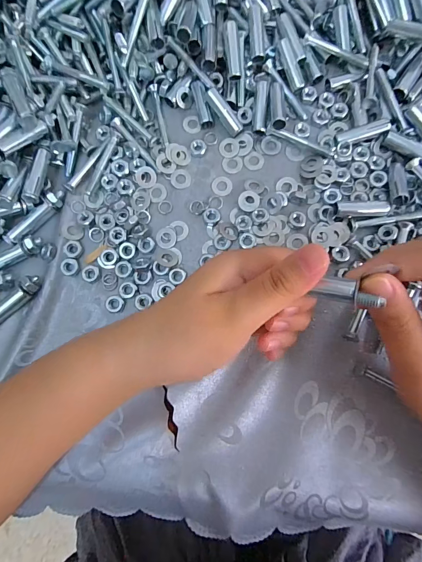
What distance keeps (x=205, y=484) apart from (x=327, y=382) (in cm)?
11.2

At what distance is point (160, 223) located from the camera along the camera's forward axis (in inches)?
10.31

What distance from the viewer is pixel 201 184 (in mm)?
267

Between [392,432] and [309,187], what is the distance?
192mm

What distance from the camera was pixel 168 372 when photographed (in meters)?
0.160

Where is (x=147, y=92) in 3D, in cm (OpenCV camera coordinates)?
(-5.3, -15.8, 27.7)

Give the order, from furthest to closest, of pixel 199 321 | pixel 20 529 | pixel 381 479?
pixel 20 529, pixel 381 479, pixel 199 321

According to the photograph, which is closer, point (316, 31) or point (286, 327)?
point (286, 327)

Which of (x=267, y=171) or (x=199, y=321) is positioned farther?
(x=267, y=171)

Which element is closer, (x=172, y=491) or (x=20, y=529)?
(x=172, y=491)

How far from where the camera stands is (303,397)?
23.7cm

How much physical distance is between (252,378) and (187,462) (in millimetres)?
74

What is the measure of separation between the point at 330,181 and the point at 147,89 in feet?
0.553

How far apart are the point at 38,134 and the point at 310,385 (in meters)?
0.276

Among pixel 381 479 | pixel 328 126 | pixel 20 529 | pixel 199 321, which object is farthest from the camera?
pixel 20 529

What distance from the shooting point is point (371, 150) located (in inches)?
10.42

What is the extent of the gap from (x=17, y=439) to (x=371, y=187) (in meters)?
0.294

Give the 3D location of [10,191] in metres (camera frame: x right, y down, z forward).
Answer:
(-0.149, -0.067, 0.246)

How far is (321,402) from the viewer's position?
0.778ft

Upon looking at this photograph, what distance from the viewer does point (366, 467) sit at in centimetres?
23.1

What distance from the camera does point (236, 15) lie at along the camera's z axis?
27.6cm

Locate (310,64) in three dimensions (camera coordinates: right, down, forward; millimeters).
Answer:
(83, -180, 274)

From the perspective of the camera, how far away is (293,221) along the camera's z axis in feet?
0.842
